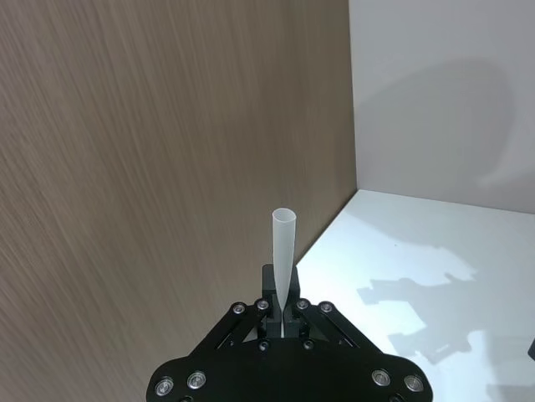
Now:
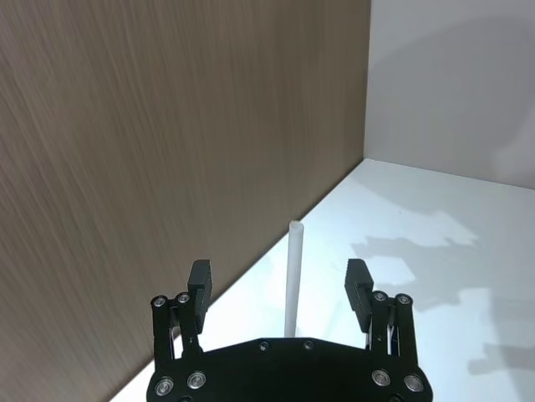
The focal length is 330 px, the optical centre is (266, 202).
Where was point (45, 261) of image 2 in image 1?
[71, 341]
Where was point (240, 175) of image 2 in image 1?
[240, 230]
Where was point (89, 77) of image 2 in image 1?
[102, 175]
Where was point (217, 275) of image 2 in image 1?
hidden
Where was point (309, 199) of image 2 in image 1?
[308, 238]
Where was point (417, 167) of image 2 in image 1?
[409, 195]
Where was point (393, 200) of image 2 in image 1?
[388, 232]
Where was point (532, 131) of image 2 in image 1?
[512, 159]
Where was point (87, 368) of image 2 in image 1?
out of view
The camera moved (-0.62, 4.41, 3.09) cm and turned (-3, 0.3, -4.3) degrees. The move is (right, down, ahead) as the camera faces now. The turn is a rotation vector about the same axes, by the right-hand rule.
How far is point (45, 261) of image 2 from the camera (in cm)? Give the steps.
In image 1: (71, 341)
Lens distortion: small
With the camera's turn undone = (71, 341) rotated by (3, -0.3, 4.3) degrees = (63, 307)
Disparity in y = 307 - 261 = 46 px
Pixels from centre = 307 - 202 = 105 px
Depth = (focal length × move down - pixels from centre × move ahead) / disparity = (330 × 4.41 - 105 × 3.09) / 46 = (1455.3 - 324.45) / 46 = 1130.85 / 46 = 24.6 cm
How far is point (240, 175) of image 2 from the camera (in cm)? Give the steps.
In image 1: (240, 230)
Lens distortion: small
With the camera's turn undone = (240, 230) rotated by (3, -0.3, 4.3) degrees = (237, 211)
Disparity in y = 211 - 175 = 36 px
Pixels from centre = 211 - 202 = 9 px
Depth = (focal length × move down - pixels from centre × move ahead) / disparity = (330 × 4.41 - 9 × 3.09) / 36 = (1455.3 - 27.81) / 36 = 1427.49 / 36 = 39.7 cm
